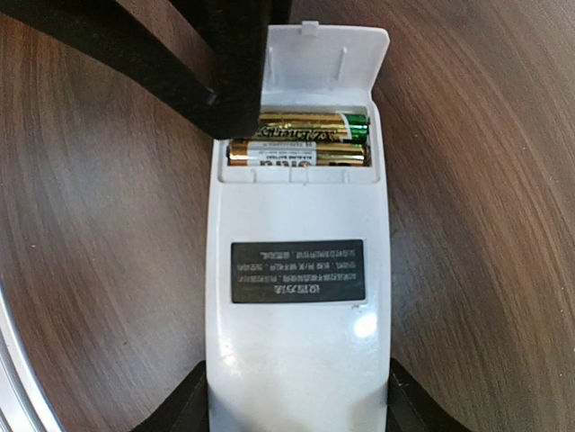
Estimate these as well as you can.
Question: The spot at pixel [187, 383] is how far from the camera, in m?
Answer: Depth: 0.076 m.

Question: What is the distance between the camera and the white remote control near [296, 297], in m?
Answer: Looks like 0.080 m.

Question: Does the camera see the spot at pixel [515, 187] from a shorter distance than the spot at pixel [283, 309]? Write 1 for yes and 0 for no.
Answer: 0

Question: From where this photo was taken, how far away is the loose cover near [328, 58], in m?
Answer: I'd say 0.087 m.

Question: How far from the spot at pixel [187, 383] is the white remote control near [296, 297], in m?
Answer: approx 0.042 m

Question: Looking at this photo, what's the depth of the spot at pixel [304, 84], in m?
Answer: Its depth is about 0.096 m.

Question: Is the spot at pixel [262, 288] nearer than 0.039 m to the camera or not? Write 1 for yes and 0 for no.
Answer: 0

